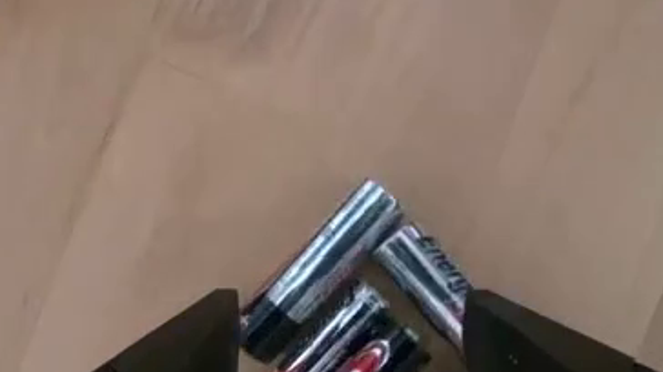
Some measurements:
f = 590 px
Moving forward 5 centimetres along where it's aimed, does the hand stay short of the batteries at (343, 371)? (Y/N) N
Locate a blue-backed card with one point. I don't see the blue-backed card anywhere in the frame.
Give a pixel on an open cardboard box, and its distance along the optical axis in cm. I can't spot any open cardboard box.
